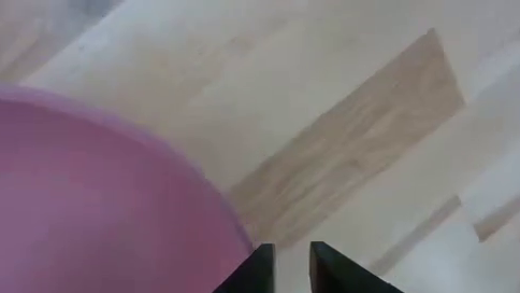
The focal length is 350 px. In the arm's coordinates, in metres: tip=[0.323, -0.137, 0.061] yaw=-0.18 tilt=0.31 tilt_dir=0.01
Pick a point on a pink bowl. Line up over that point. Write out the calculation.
Pink bowl: pixel (76, 232)
Where the gripper would land: (238, 199)
Error right in the image ≈ -0.071 m
Error up in the image ≈ -0.006 m
Image right, in the arm's axes = (cos(yaw), sin(yaw)) = (cos(-0.18), sin(-0.18)) = (0.984, -0.179)
Image up, in the arm's axes = (-sin(yaw), cos(yaw)) = (0.179, 0.984)
Move = error right * image right + error up * image up = -0.071 * (0.984, -0.179) + (-0.006) * (0.179, 0.984) = (-0.071, 0.007) m
Target = tip + move = (0.323, -0.137) + (-0.071, 0.007) = (0.252, -0.130) m
Distance to move = sqrt((-0.071)^2 + 0.007^2) = 0.071 m
Lined up to begin with (within 0.02 m)? 0.071 >= 0.02, so no
